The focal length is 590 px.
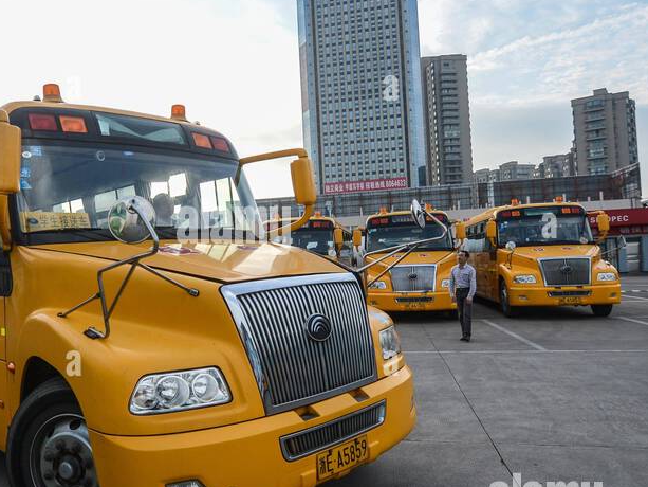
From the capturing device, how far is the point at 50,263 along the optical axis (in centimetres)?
340

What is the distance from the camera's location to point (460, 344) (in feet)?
35.3

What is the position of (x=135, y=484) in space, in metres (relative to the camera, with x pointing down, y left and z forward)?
(1.11, 0.87, 2.57)

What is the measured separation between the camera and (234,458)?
269cm

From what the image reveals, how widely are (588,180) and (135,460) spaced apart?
87536 millimetres

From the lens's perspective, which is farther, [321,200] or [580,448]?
[321,200]

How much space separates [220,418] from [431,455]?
256cm

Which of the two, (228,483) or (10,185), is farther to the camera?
(10,185)

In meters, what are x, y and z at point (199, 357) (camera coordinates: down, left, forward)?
(0.57, 0.64, 2.88)

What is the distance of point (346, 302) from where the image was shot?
3717mm

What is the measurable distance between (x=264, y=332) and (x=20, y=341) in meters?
1.58

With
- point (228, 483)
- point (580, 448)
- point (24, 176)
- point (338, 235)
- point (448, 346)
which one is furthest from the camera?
point (338, 235)

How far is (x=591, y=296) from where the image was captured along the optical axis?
13758mm

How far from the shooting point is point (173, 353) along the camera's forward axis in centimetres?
287

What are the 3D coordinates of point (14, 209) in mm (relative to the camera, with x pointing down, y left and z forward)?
(-232, 2083, 3700)

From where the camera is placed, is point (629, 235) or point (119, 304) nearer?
point (119, 304)

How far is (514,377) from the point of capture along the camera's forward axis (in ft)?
25.8

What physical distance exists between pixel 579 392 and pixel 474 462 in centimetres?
288

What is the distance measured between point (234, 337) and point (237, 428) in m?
0.46

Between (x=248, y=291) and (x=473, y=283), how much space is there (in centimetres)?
897

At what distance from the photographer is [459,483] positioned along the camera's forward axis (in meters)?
4.22

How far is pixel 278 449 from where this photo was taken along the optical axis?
2836mm

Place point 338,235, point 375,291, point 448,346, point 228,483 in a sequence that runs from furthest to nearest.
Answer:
point 338,235
point 375,291
point 448,346
point 228,483
